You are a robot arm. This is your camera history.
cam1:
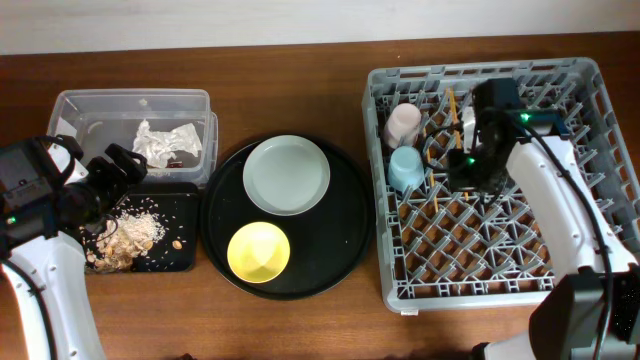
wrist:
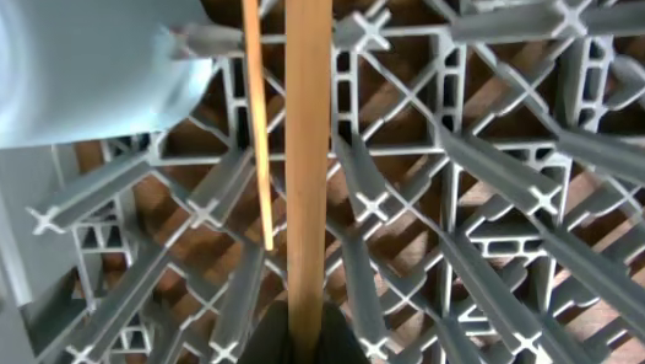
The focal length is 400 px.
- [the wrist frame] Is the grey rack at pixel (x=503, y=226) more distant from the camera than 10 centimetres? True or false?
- true
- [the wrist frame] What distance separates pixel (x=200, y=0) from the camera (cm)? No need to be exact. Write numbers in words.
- eighteen centimetres
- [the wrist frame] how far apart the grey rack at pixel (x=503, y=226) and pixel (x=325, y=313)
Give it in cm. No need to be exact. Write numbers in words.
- seventeen centimetres
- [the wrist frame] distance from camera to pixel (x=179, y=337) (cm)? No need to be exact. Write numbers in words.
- twenty-three centimetres
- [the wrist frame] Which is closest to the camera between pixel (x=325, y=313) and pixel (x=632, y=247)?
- pixel (x=325, y=313)
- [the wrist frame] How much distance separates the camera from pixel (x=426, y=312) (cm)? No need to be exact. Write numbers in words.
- twenty-three centimetres
